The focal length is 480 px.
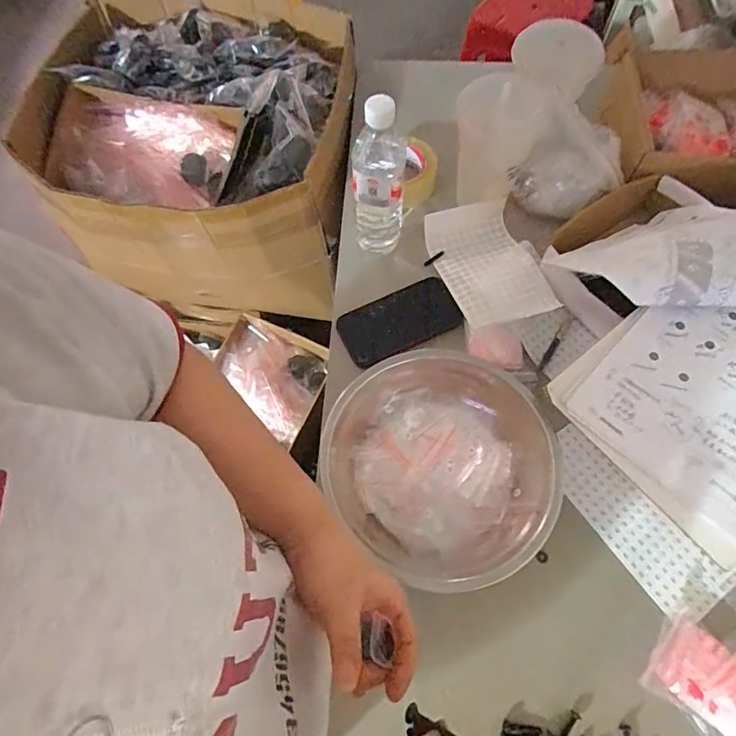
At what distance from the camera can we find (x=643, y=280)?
52.5 cm

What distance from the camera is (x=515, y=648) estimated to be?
503 millimetres

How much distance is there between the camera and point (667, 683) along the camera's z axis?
1.553ft

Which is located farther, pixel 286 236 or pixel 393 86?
pixel 393 86

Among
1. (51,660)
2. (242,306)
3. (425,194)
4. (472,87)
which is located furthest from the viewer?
(242,306)

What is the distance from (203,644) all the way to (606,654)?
1.454ft

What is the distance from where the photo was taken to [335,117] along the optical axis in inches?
29.81

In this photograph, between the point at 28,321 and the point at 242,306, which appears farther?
the point at 242,306

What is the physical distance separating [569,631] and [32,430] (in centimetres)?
53.2

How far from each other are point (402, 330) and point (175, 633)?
0.483 metres

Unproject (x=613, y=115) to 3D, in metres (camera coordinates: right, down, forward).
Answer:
(0.379, -0.391, 0.745)

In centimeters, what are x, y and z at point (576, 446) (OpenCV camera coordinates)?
(25.4, 9.5, 58.7)

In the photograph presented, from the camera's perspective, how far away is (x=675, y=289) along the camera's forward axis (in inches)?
20.25

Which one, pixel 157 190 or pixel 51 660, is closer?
pixel 51 660

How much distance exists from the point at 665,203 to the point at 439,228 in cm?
31.8

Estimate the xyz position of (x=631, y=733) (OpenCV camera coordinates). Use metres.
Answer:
(0.256, 0.357, 0.470)

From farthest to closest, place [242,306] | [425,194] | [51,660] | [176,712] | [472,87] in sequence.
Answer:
[242,306] → [425,194] → [472,87] → [176,712] → [51,660]

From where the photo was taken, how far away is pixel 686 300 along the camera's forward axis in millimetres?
516

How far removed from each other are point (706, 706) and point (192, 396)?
56.3 centimetres

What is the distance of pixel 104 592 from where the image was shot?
0.201 metres

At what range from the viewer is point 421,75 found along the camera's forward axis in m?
0.879

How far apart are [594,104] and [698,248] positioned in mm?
355

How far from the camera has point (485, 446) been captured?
0.571m
